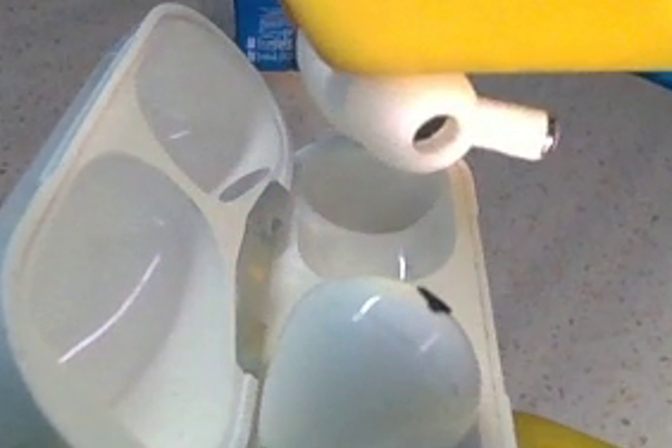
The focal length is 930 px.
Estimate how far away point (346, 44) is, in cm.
8.4
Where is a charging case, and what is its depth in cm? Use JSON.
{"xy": [129, 284], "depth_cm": 6.4}
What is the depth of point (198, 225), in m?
0.08
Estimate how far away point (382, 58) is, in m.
0.08
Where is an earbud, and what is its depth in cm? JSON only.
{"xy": [372, 384], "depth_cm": 6.0}
